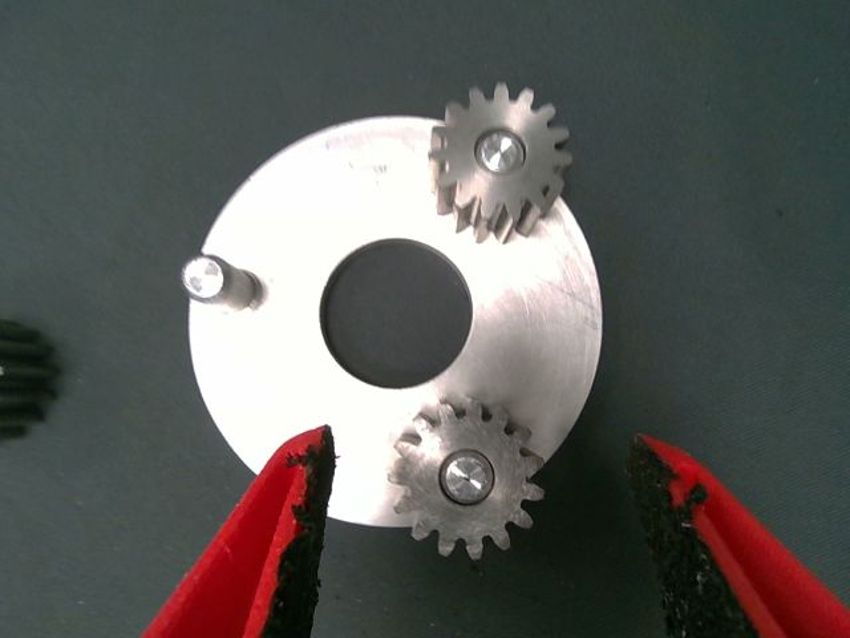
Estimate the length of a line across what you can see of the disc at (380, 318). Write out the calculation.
Physical size ≈ 13.2 cm
Edges: (219, 217), (566, 435)
Size in the image = √((566 - 219)² + (435 - 217)²) = 410 px
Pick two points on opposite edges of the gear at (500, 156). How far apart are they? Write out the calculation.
Physical size ≈ 3.8 cm
Edges: (491, 100), (512, 231)
Size in the image = √((512 - 491)² + (231 - 100)²) = 133 px
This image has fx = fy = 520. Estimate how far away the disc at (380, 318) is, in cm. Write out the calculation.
Depth = focal length × physical size / size in the image = 520 × 13.2 / 410 = 16.7 cm
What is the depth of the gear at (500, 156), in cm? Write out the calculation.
Depth = focal length × physical size / size in the image = 520 × 3.8 / 133 = 14.9 cm
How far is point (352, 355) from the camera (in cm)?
17.1
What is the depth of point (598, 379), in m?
0.172
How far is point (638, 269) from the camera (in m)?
0.177
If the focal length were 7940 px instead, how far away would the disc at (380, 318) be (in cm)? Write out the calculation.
Depth = focal length × physical size / size in the image = 7940 × 13.2 / 410 = 255.6 cm
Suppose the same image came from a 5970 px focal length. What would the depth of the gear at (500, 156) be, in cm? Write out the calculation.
Depth = focal length × physical size / size in the image = 5970 × 3.8 / 133 = 170.6 cm
